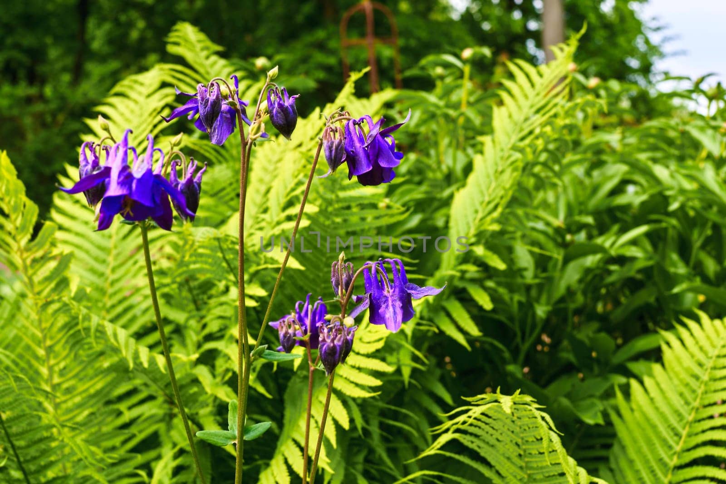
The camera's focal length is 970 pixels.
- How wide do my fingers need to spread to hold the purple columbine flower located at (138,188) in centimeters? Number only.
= 6.6
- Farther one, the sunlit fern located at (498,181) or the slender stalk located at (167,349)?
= sunlit fern
